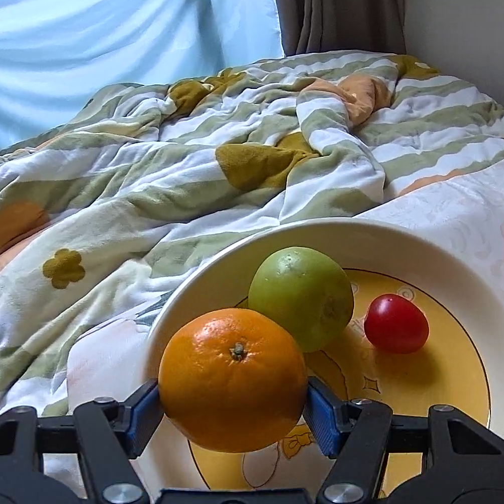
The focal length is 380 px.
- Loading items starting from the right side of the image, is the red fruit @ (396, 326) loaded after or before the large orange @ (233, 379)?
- before
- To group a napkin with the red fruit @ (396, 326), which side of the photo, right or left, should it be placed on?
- right
